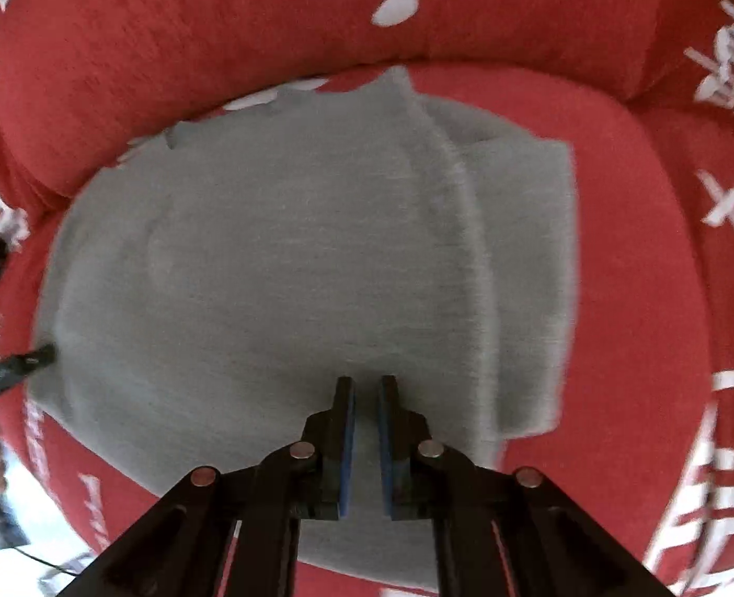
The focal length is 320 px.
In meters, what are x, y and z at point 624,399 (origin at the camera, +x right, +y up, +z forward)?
(0.123, -0.048, 0.111)

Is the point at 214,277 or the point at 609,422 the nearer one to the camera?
the point at 609,422

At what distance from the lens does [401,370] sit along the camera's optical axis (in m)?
0.128

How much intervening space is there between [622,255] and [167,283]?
256 mm

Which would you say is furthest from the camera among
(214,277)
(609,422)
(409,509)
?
(214,277)

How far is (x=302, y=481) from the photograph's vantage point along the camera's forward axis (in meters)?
0.073

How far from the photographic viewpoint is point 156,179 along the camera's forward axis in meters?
0.205

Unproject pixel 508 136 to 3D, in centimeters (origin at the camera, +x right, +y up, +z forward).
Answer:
(7.7, 8.8, 14.6)

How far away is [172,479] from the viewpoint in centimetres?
12.7

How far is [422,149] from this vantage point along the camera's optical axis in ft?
0.504

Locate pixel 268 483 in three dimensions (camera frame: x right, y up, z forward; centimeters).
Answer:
(-2.4, -4.4, 6.5)

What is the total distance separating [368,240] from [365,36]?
0.165 meters

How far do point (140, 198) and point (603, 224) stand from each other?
1.041 feet

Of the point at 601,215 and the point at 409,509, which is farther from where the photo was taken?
the point at 601,215

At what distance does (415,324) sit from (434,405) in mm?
34

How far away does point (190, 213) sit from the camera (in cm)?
18.0

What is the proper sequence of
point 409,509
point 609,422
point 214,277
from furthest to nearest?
point 214,277
point 609,422
point 409,509

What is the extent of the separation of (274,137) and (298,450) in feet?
0.605

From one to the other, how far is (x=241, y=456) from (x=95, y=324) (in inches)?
6.11

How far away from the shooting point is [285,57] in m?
0.191

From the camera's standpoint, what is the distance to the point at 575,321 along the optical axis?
0.125 m

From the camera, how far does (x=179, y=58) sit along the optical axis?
16.0 centimetres

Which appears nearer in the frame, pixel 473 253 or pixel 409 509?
pixel 409 509
